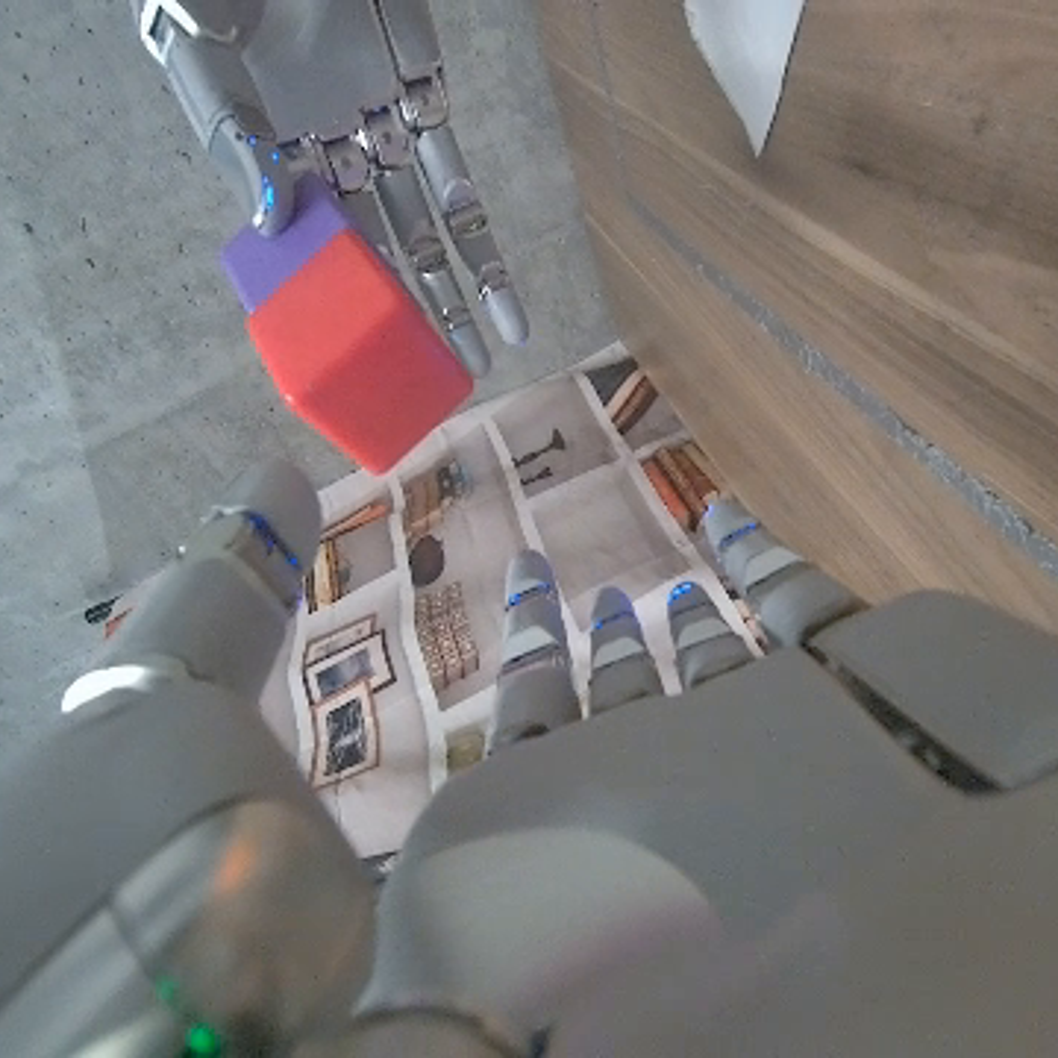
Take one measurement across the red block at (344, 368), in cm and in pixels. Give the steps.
Physical span ~ 4.1 cm
Edge pixels: (297, 412), (416, 304)
Apparent span = sqrt((416 - 297)**2 + (412 - 304)**2) = 161 px
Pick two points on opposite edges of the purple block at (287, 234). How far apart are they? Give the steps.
Physical span ~ 3.9 cm
Edge pixels: (233, 283), (334, 193)
Apparent span = sqrt((334 - 233)**2 + (283 - 193)**2) = 135 px
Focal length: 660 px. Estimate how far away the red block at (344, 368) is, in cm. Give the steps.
Distance = focal length * physical span / apparent span = 660 * 4.1 / 161 = 16.8 cm
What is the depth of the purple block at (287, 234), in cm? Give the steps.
Distance = focal length * physical span / apparent span = 660 * 3.9 / 135 = 19.1 cm
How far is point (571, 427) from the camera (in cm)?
92.1
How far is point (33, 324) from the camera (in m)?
0.754
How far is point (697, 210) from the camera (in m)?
0.498
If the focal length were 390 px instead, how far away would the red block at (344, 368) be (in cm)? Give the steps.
Distance = focal length * physical span / apparent span = 390 * 4.1 / 161 = 9.9 cm
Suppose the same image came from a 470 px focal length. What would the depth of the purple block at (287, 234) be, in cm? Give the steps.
Distance = focal length * physical span / apparent span = 470 * 3.9 / 135 = 13.6 cm
